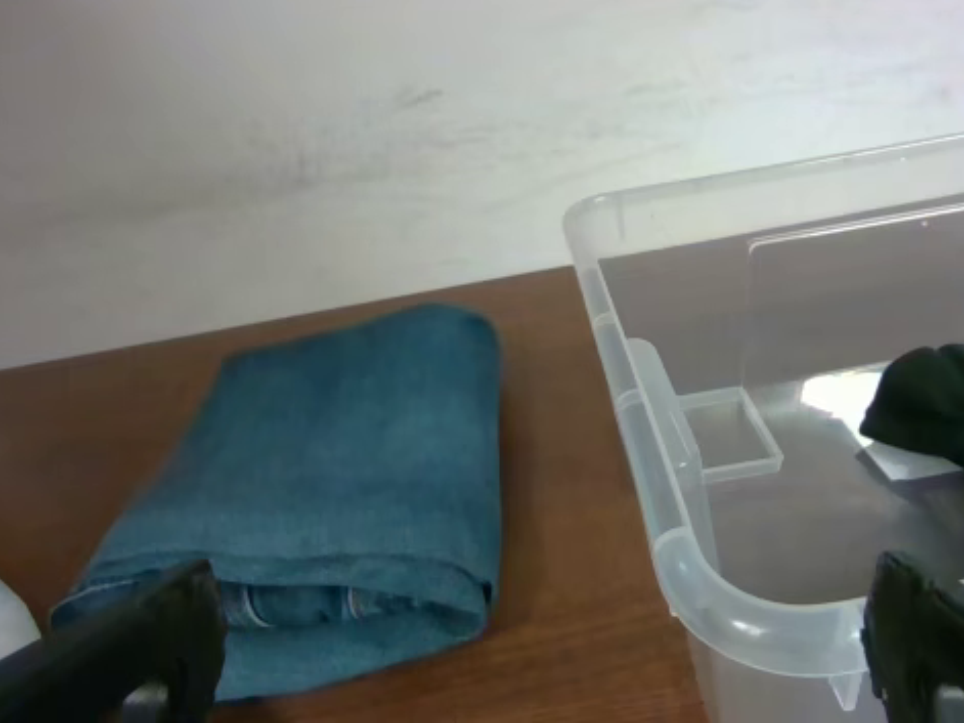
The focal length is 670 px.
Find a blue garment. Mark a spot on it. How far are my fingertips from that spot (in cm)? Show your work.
Where the fingertips would meet: at (543, 591), depth: about 9.5 cm
Blue garment: at (328, 486), depth: about 31.9 cm
Forward = object depth - fingertip depth = 31.9 - 9.5 = 22.4 cm
Right of the fingertips: about -10.6 cm
Down from the fingertips: about 2.9 cm
Straight-line distance = sqrt(forward^2 + right^2 + down^2) = sqrt(22.4^2 + (-10.6)^2 + 2.9^2) = 25.0 cm
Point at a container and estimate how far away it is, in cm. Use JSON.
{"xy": [774, 275], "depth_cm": 37.4}
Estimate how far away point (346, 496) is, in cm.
31.0
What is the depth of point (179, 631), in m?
0.083
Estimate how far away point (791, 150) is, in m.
0.594
